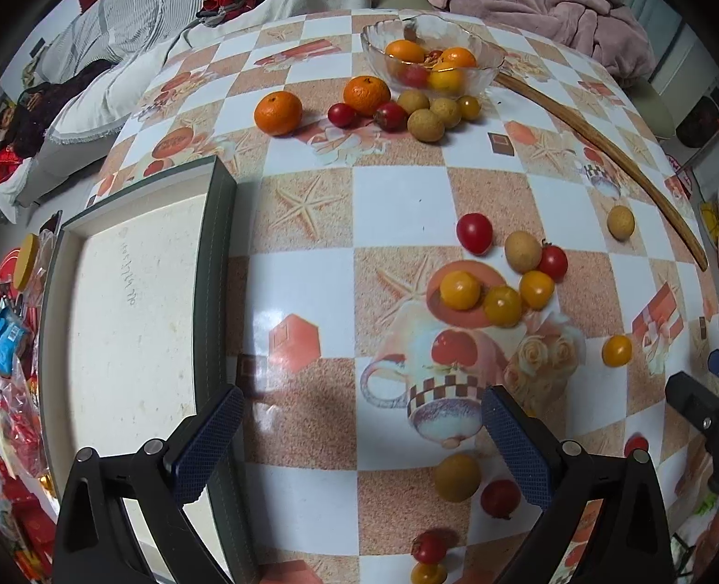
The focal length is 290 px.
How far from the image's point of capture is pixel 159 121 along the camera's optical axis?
232 millimetres

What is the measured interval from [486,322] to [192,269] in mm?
188

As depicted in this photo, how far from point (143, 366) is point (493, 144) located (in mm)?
308

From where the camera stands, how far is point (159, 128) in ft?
0.745

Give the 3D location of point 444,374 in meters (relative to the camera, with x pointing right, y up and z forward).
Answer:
(0.046, -0.045, 0.145)

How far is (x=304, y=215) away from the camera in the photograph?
178mm

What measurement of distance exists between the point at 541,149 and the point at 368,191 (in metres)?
0.161

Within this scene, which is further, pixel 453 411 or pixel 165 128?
pixel 165 128

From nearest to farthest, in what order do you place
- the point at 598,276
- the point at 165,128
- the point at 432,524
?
the point at 432,524 < the point at 598,276 < the point at 165,128

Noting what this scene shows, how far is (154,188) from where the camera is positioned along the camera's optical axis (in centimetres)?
17.3

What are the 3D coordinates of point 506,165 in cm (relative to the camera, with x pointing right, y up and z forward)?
(11.1, 9.8, 18.3)

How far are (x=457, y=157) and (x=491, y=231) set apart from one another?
72mm

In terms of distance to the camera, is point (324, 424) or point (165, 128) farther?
point (165, 128)

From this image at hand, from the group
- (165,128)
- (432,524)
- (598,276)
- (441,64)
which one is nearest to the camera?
(432,524)

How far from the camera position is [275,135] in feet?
0.662

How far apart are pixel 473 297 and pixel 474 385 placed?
49 mm

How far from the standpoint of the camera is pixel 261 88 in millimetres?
226

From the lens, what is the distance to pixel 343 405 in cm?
14.4

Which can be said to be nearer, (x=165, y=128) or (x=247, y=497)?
(x=247, y=497)

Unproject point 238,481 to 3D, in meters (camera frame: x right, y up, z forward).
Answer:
(-0.073, -0.112, 0.132)

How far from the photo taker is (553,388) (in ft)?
0.451

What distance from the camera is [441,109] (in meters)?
0.177

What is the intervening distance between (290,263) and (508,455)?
0.150 m
